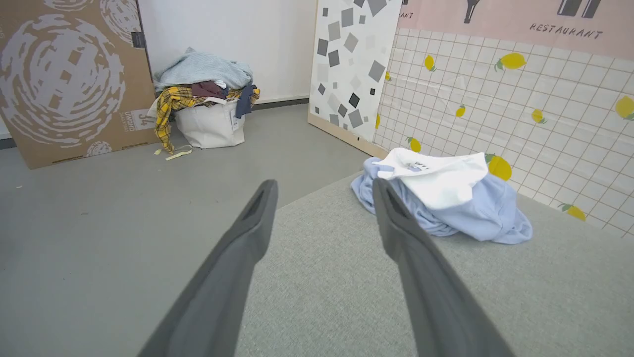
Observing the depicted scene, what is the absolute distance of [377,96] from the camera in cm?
118.9

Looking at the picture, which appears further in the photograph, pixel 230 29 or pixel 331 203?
pixel 230 29

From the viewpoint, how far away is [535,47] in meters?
0.708

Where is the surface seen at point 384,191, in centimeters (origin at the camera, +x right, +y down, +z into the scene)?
(2.9, 0.9, 10.1)

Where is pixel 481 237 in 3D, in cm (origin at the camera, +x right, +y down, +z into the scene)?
(21.0, 8.6, 30.0)

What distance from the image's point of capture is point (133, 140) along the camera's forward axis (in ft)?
4.037

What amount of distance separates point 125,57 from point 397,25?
47.04 inches

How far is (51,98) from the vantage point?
950 millimetres

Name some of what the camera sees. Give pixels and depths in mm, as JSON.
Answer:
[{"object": "brown cardboard sheet", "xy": [64, 79], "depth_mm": 945}]

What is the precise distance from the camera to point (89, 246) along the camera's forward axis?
726mm

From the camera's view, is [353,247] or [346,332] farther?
[353,247]

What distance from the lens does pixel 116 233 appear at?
780 millimetres

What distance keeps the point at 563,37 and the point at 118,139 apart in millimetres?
1801

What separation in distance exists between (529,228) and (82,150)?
1.626 metres

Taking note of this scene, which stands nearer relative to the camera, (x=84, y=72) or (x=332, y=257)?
(x=332, y=257)

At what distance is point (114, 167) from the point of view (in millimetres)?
1108

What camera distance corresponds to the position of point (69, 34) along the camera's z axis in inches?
34.90

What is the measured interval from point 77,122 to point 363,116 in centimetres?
135.8
